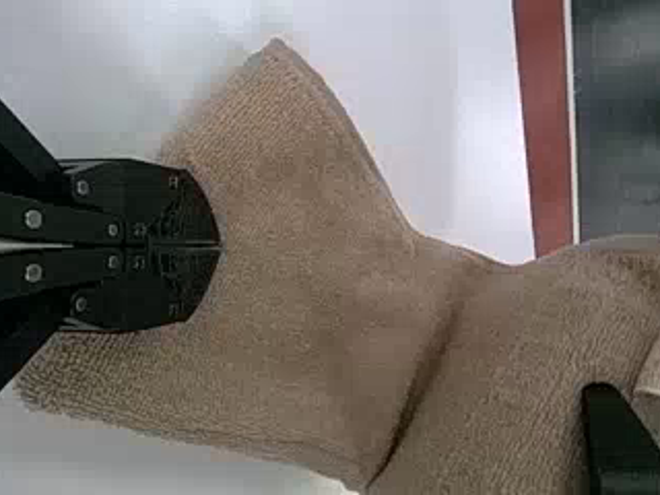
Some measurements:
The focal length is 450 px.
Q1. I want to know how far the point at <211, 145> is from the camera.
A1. 21.5 cm

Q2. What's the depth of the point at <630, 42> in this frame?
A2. 323.1 cm

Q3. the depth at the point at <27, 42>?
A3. 17.4 cm

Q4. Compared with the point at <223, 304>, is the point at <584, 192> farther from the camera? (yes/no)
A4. Yes

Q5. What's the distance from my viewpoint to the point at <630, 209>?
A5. 377.3 cm

